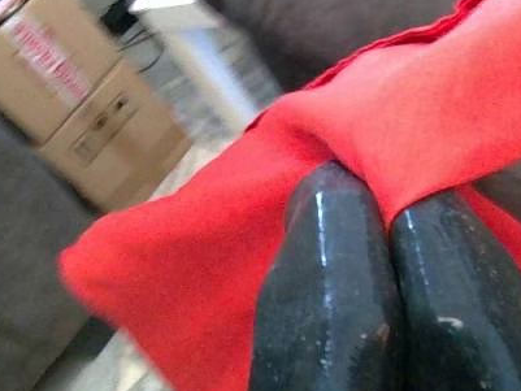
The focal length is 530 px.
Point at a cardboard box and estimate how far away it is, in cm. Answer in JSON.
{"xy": [121, 143], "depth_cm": 101.8}
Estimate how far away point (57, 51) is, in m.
0.901
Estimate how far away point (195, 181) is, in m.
0.119
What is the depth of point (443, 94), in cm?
7.5
